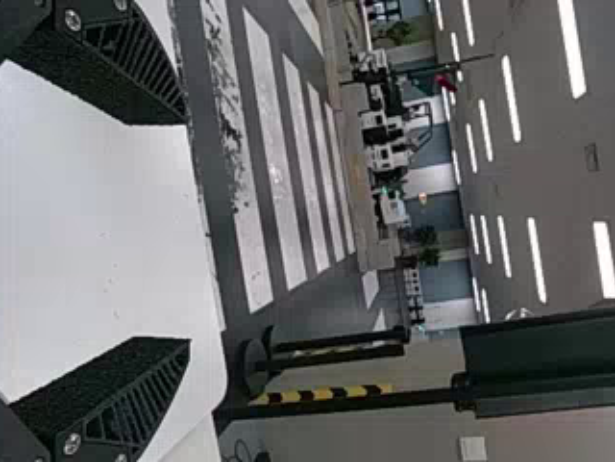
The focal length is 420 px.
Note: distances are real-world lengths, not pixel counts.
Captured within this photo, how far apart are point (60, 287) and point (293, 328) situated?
9.633 feet

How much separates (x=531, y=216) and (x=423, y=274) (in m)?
9.870

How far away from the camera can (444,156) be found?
1473.0 centimetres

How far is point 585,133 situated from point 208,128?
3376 millimetres

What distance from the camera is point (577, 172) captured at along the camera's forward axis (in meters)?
3.944

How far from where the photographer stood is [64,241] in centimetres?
42.7

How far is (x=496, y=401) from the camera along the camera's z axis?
1.434 meters

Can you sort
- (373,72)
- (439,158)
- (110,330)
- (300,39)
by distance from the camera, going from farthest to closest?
(439,158) → (373,72) → (300,39) → (110,330)

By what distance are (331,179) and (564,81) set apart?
286.7 cm

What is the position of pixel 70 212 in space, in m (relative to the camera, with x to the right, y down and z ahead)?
(-0.239, -0.019, 0.440)

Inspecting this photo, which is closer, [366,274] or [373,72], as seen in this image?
[366,274]

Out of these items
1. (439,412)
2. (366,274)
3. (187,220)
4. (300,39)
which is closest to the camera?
(187,220)

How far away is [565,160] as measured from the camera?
420.6cm

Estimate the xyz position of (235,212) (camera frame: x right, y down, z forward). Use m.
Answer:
(-0.434, -0.112, 2.594)

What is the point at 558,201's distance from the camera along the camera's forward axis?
4.620 metres

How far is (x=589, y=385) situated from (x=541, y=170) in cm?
454.2

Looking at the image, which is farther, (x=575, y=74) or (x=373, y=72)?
(x=373, y=72)

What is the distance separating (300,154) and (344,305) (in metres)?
2.005

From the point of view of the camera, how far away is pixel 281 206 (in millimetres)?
3457

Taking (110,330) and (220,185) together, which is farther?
(220,185)

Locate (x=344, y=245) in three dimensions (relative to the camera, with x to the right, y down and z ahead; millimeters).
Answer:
(526, 197, 5750)

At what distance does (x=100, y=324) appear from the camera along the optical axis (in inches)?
17.83

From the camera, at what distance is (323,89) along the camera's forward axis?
19.894ft
